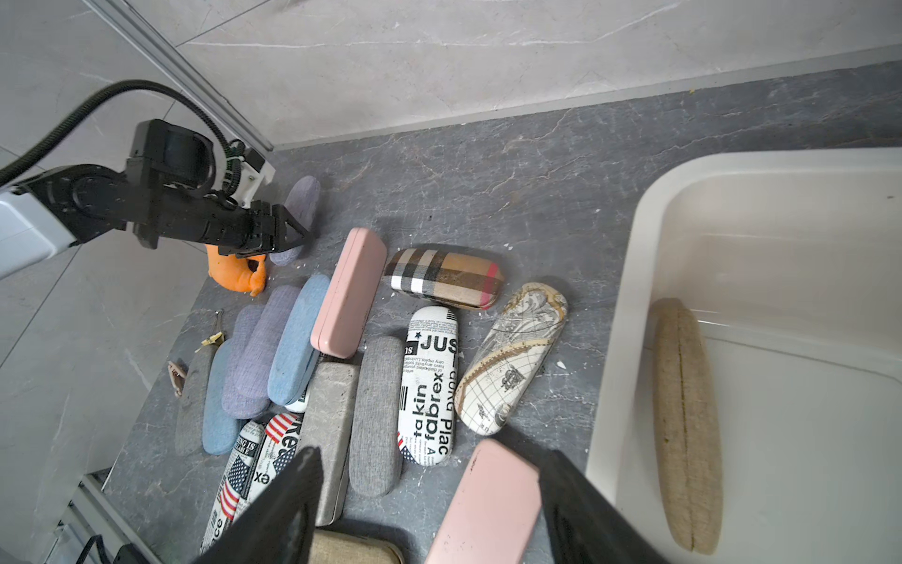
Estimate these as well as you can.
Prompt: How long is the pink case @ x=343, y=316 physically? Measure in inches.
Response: Maybe 6.2 inches.

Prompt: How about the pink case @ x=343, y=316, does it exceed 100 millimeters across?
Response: No.

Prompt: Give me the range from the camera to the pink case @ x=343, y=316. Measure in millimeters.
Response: Roughly 396 millimeters.

